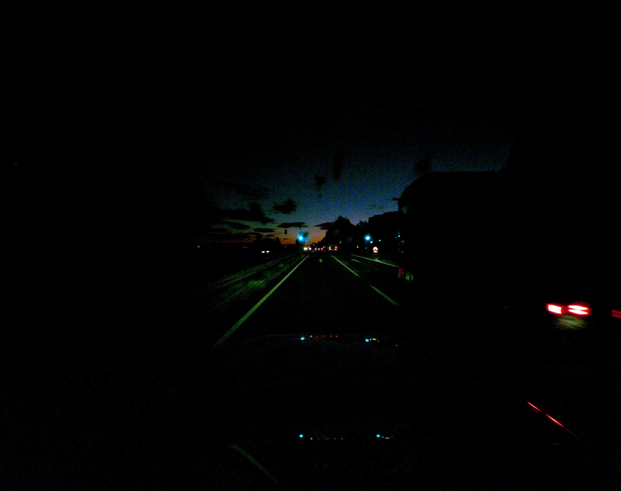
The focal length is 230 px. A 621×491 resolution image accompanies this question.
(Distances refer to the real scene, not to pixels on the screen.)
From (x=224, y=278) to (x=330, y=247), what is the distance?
5796cm

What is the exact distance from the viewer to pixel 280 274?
12237mm

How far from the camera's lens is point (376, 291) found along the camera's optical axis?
7.63 metres

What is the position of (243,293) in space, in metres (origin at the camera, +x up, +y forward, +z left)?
(-1.37, 6.58, 2.04)

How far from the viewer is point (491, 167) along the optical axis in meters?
6.01

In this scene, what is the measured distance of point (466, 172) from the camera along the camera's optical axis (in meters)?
5.98

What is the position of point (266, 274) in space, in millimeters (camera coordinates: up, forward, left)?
(-1305, 10136, 2129)

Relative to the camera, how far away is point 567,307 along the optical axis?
2.68m

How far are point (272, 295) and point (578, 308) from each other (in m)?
6.25

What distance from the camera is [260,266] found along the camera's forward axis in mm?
10568

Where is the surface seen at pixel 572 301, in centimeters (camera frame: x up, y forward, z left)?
(-63, 262, -290)

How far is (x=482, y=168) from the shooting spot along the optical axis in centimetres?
599

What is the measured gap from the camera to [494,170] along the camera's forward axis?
5.98 meters

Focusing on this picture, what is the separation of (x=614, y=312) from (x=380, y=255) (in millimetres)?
29325

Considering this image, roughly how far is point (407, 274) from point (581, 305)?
5221 mm

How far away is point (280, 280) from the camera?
1027 centimetres
